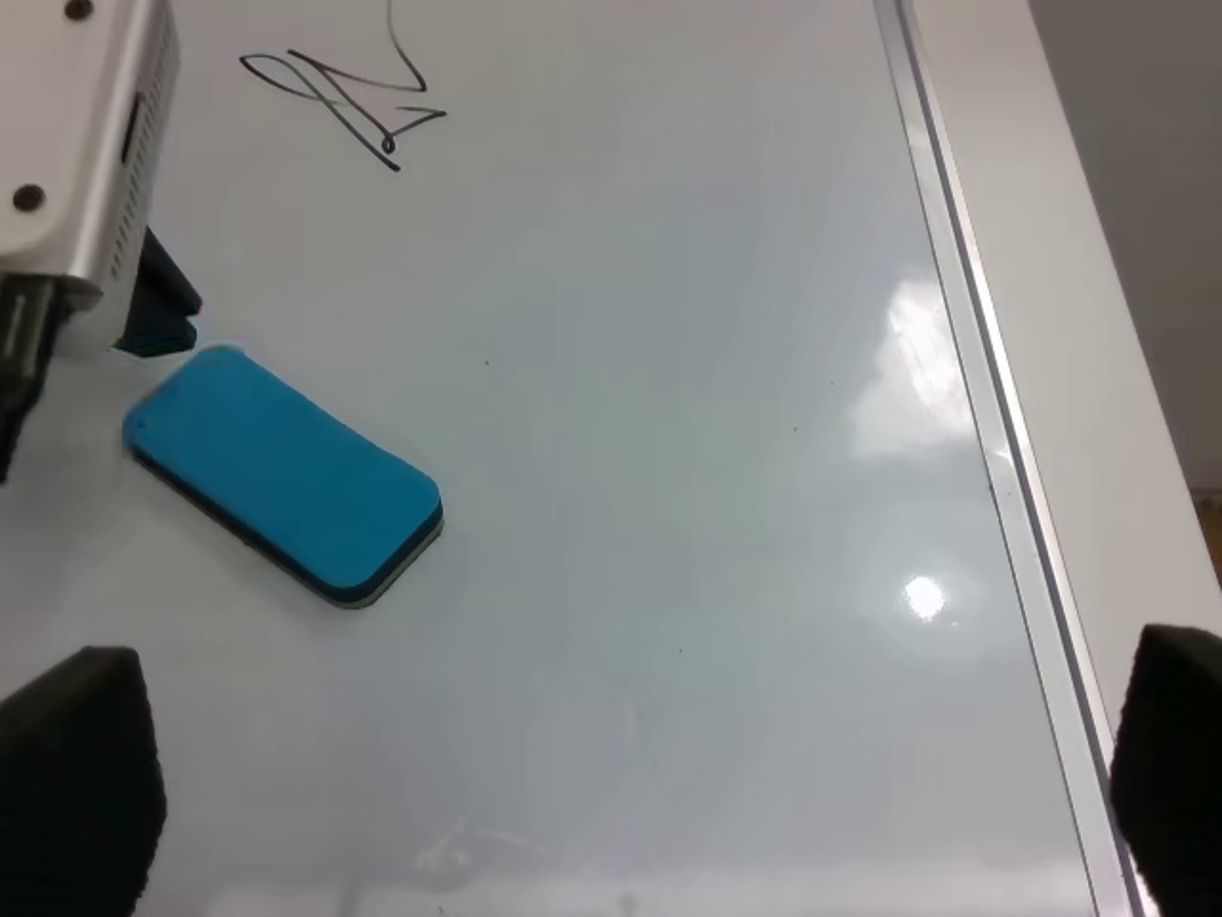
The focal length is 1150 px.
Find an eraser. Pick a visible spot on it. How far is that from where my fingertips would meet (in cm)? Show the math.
Where the fingertips would meet: at (651, 761), depth ≈ 12.0 cm
Eraser: at (283, 476), depth ≈ 39.2 cm
Forward = object depth - fingertip depth = 39.2 - 12.0 = 27.2 cm
Right of the fingertips ≈ -11.4 cm
Down from the fingertips ≈ -2.7 cm
Total distance = sqrt(forward^2 + right^2 + down^2) = sqrt(27.2^2 + (-11.4)^2 + (-2.7)^2) = 29.6 cm
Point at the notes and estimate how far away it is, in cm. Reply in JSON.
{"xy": [344, 98], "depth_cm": 53.3}
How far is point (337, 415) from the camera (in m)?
0.434
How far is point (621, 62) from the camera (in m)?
0.561
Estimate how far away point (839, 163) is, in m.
0.531
